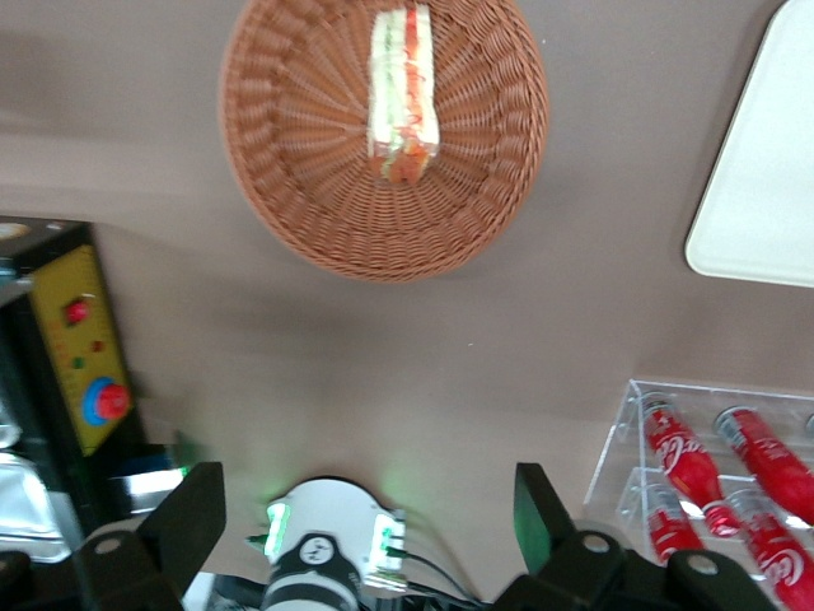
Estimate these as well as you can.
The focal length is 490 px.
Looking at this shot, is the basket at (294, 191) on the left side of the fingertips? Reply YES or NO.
YES

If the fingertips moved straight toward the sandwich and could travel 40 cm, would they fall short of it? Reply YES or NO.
NO

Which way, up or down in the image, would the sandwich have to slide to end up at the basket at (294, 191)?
down

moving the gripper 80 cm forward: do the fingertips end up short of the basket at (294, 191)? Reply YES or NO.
NO

